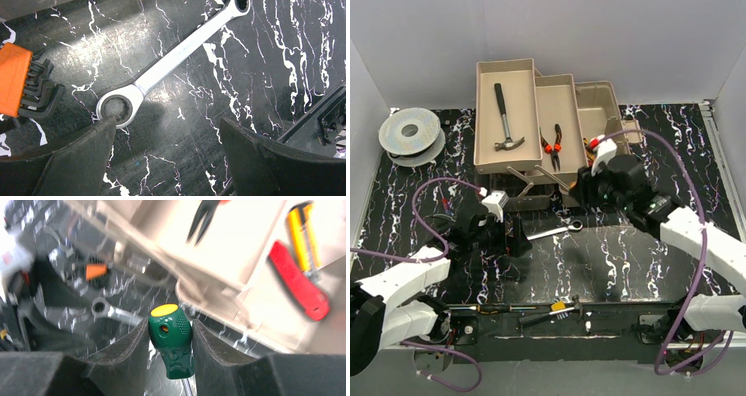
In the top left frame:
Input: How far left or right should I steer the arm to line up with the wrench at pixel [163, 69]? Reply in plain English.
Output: Roughly 0.4 cm to the left for the wrench at pixel [163, 69].
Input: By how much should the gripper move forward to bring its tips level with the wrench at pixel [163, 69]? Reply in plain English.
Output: Still 6.1 cm.
